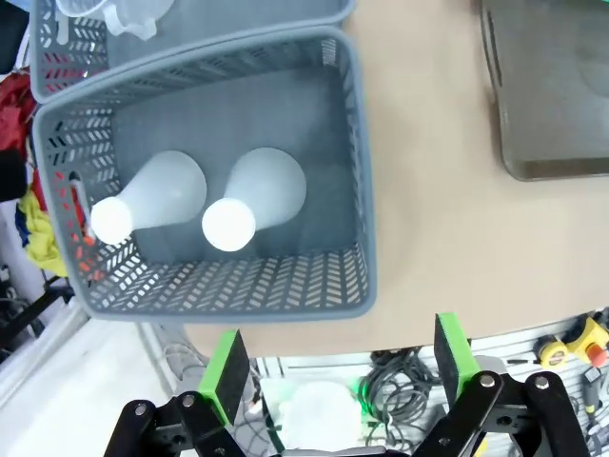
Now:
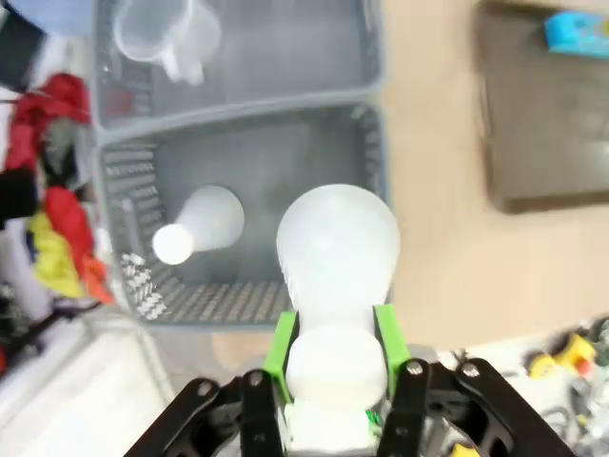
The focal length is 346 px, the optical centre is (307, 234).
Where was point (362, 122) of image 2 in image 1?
[338, 65]
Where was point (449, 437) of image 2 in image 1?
hidden
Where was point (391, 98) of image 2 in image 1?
[376, 41]
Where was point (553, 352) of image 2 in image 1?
[566, 339]
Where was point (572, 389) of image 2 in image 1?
[584, 379]
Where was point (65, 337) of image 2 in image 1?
[60, 318]
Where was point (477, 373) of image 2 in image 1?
on the gripper
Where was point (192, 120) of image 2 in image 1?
[126, 73]
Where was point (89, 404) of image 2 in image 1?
[84, 386]
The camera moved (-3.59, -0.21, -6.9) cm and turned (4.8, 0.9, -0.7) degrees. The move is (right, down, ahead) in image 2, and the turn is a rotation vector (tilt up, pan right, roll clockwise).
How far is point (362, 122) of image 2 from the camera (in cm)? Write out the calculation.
In image 1: (338, 65)
Lens distortion: too large to triangulate
Depth ≈ 38.8 cm
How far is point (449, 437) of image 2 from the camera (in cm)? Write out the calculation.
In image 1: hidden, so can't triangulate
Depth ≈ 70.2 cm
